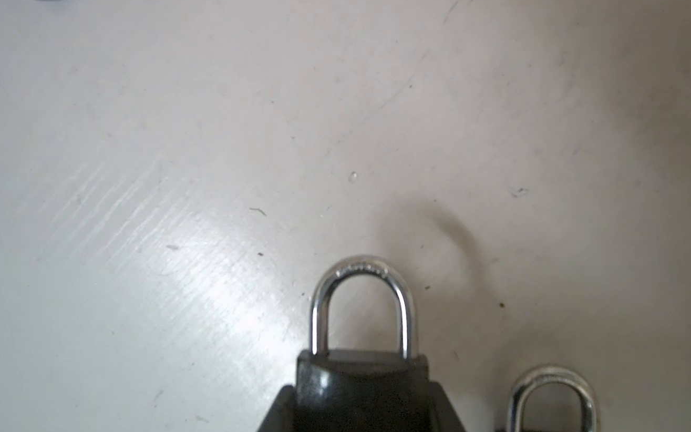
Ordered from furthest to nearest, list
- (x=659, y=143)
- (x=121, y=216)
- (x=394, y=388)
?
(x=121, y=216) > (x=659, y=143) > (x=394, y=388)

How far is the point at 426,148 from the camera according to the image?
0.377ft

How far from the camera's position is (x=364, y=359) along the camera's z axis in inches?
3.41

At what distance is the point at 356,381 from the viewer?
0.266ft

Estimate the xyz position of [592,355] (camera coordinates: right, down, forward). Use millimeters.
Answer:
(80, 42, 112)

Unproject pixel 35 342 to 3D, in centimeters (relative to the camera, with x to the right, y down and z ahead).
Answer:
(-11.6, 4.4, 14.0)

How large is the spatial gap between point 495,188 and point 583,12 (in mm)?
58

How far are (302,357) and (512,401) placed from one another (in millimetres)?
72

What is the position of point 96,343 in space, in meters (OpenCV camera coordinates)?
(-0.091, 0.044, 0.136)

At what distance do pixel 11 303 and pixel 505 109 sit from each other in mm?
191

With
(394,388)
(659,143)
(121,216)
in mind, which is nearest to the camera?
(394,388)

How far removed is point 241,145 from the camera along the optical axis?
0.407 feet

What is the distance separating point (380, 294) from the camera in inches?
4.73

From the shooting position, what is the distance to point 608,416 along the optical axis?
0.112m

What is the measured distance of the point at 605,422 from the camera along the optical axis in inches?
4.43

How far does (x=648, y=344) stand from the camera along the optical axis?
0.109 metres

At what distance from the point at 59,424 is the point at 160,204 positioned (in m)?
0.088

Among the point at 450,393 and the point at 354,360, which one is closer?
the point at 354,360

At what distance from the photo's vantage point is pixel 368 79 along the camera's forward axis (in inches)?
4.58

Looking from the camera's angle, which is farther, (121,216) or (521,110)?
(121,216)

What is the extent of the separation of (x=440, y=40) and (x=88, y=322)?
0.515ft
